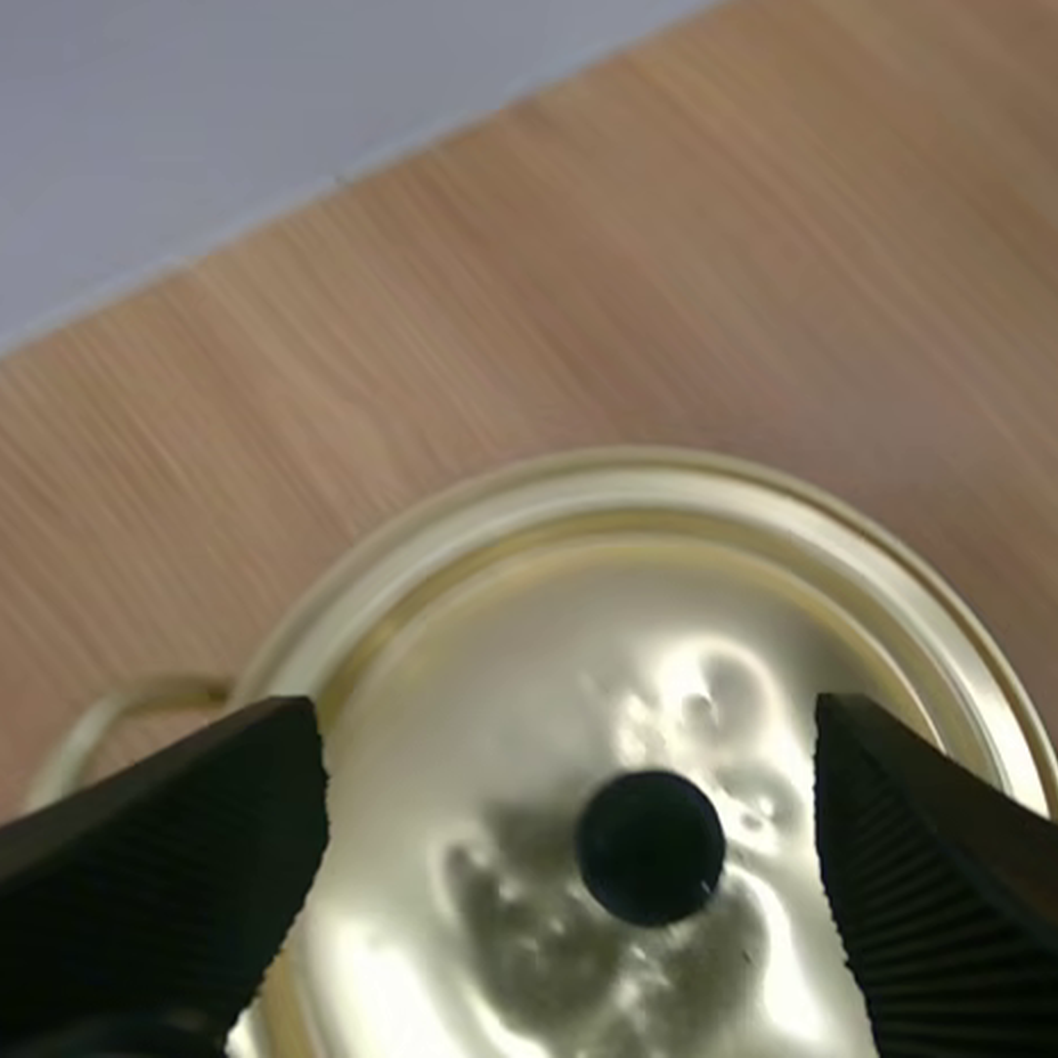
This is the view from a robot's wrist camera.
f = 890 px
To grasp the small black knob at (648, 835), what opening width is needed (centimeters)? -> roughly 2.5 cm
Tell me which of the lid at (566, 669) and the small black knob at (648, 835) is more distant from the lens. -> the lid
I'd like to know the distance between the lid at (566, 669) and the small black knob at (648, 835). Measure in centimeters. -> roughly 4.6 cm
